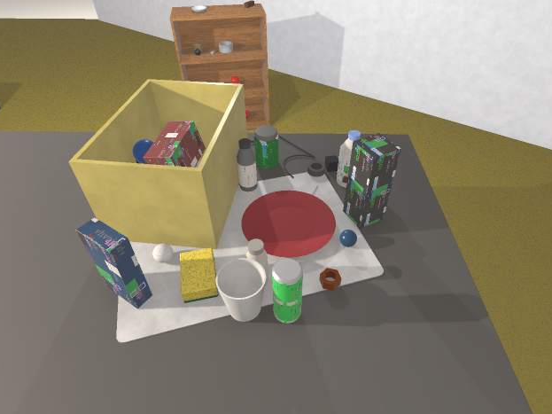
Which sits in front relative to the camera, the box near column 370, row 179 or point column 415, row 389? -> point column 415, row 389
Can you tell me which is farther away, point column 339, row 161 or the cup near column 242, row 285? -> point column 339, row 161
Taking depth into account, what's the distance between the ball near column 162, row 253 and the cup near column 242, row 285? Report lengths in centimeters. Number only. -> 18.9
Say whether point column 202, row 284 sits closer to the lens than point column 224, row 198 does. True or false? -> true
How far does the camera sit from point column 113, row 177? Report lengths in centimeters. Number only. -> 71.4
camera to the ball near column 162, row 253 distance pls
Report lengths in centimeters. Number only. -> 77.0
